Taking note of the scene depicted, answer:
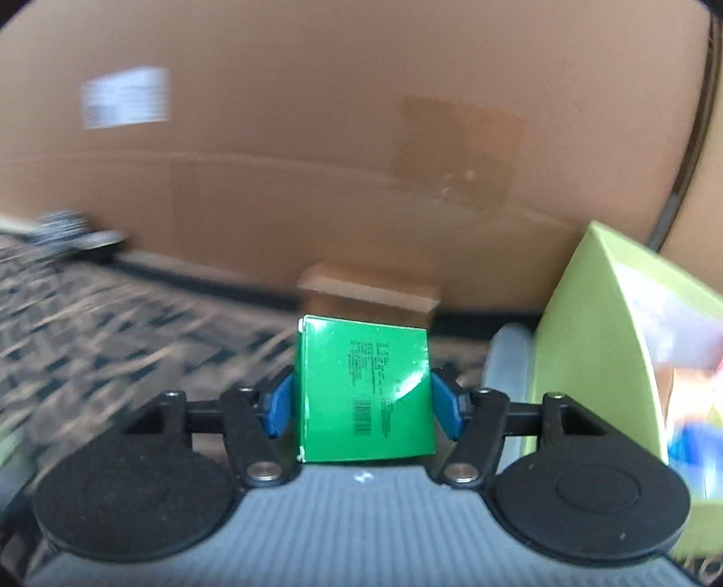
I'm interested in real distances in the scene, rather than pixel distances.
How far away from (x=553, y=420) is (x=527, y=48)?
0.18 metres

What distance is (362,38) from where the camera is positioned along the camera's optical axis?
137mm

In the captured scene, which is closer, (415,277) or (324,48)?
(324,48)

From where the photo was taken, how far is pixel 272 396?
10.1cm

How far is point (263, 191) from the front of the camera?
205 millimetres

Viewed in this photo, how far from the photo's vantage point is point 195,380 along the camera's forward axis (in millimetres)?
164

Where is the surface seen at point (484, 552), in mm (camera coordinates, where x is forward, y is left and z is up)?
(40, -19, -39)

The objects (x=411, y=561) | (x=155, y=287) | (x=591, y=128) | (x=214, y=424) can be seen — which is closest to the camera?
(x=411, y=561)

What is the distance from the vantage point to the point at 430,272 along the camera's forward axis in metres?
0.21

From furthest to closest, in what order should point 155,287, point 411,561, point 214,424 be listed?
point 155,287
point 214,424
point 411,561

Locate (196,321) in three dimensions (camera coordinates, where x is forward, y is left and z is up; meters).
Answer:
(0.198, 0.109, -0.011)

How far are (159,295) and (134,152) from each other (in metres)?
0.11

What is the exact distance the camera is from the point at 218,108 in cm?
17.1

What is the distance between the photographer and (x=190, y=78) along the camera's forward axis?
6.22 inches

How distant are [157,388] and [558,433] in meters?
0.18

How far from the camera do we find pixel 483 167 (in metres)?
0.17

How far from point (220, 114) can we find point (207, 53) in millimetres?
45

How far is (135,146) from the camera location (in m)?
0.19

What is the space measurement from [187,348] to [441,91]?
20.5 centimetres

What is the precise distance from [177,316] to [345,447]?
0.15m

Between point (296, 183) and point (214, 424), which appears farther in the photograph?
point (296, 183)

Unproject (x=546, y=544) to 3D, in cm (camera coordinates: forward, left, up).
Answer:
(3.8, -2.9, -3.9)
